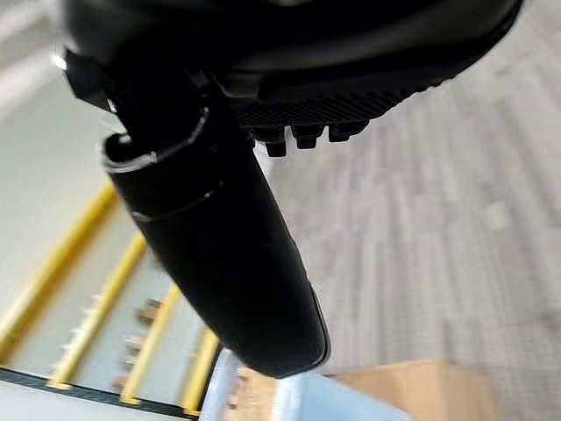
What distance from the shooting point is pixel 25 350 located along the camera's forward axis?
1.392 m

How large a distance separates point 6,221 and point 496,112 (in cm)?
237.2

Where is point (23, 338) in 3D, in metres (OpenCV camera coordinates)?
(-1.385, 0.640, 1.401)

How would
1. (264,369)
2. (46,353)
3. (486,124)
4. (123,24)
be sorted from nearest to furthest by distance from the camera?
(123,24), (264,369), (486,124), (46,353)

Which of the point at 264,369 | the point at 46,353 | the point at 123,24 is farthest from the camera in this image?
the point at 46,353

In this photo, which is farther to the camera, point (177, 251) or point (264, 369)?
point (264, 369)

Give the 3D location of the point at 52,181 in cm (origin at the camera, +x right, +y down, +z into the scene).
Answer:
(-146.1, -24.1, 168.8)

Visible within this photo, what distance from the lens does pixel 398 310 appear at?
32.00 inches

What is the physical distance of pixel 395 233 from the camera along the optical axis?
37.25 inches

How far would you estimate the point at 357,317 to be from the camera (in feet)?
3.065

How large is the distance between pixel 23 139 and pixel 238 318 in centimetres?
228.4

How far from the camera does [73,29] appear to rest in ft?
0.138

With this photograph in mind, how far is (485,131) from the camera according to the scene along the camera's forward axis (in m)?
0.834

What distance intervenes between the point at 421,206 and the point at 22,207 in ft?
6.951

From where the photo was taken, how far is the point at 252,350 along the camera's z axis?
85 mm

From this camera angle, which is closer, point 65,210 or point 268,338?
point 268,338

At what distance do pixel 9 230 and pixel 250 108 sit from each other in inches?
82.68

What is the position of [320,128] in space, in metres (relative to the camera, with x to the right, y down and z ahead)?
(0.015, -0.033, 0.095)

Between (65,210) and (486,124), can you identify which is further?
(65,210)

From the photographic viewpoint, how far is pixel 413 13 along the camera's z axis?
0.044 meters

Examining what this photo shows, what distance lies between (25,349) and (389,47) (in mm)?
2064

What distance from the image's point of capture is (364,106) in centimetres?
6.4
